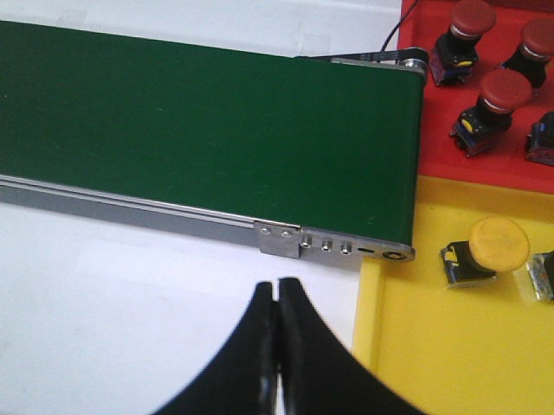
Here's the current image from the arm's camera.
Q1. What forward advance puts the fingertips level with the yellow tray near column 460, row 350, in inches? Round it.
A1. About 7 inches

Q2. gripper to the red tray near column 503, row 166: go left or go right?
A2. Right

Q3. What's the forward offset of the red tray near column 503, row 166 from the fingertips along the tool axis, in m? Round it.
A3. About 0.27 meters

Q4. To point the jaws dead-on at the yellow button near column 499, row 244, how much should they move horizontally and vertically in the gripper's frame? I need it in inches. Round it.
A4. 6 inches right and 2 inches down

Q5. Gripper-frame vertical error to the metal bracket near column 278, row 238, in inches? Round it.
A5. 3 inches down

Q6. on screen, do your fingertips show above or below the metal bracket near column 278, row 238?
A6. Below

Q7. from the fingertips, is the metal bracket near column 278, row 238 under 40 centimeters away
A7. Yes

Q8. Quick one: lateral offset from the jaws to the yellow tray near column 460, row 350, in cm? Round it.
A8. 14 centimeters right

